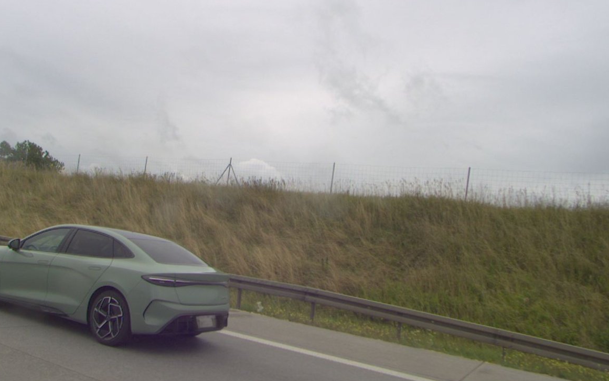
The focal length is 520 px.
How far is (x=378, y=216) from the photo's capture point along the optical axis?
18.7 metres

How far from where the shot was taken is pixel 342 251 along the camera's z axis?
675 inches

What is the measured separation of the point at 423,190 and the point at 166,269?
14.1m

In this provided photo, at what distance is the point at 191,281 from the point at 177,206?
647 inches

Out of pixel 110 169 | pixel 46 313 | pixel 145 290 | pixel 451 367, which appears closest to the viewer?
pixel 145 290

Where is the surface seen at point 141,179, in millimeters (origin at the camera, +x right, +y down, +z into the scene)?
(-8173, -553, 25265)

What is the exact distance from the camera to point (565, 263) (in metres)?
14.9

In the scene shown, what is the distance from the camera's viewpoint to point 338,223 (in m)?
18.7

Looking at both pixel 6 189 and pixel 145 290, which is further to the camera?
pixel 6 189

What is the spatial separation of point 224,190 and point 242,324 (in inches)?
681

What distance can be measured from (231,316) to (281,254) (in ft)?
36.2

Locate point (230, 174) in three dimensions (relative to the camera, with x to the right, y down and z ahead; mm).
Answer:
(-3353, -678, 23051)

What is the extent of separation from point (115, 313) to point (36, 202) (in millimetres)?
22344

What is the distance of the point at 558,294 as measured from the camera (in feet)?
44.6

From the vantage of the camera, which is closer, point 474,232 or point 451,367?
point 451,367

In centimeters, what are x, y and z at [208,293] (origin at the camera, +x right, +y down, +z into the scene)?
(-109, 112, 573)

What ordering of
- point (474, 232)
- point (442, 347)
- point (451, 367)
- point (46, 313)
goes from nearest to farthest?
point (46, 313) → point (451, 367) → point (442, 347) → point (474, 232)

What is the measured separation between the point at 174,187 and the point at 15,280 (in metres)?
17.0

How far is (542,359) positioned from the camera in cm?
965

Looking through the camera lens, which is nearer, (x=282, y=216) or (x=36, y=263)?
(x=36, y=263)

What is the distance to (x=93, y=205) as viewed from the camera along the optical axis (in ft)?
76.7

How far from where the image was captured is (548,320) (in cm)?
1302

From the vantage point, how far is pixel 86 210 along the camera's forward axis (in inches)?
915
